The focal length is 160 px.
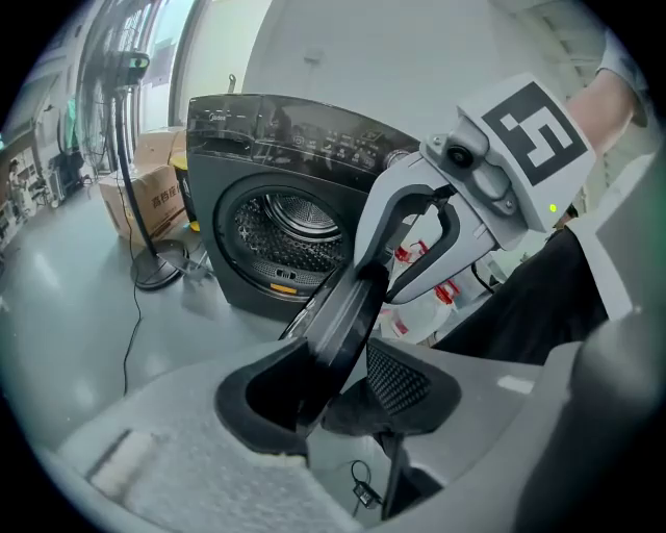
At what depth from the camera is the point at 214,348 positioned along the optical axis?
574 millimetres

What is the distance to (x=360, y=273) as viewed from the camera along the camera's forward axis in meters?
0.140

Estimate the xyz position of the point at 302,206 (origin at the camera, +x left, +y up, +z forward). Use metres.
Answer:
(0.093, 0.168, 0.442)

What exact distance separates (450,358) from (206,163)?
47.4 cm

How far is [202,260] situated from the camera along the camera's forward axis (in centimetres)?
75.5

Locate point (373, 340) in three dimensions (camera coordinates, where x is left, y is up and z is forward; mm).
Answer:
(-25, -49, 93)

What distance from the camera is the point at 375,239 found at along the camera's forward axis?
133mm

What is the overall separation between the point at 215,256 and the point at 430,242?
1332 millimetres

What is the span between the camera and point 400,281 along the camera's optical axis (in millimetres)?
129

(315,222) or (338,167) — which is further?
(315,222)

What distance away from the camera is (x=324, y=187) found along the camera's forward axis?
0.966 ft

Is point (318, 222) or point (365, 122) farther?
point (318, 222)

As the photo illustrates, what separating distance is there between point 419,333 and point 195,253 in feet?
4.616

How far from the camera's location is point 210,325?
2.051ft

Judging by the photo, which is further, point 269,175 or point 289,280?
point 289,280

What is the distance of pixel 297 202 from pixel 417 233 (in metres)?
0.972

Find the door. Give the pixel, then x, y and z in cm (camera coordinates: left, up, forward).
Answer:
[349, 311], at (-1.1, -3.6, 11.4)

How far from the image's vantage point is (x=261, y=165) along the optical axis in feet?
0.859
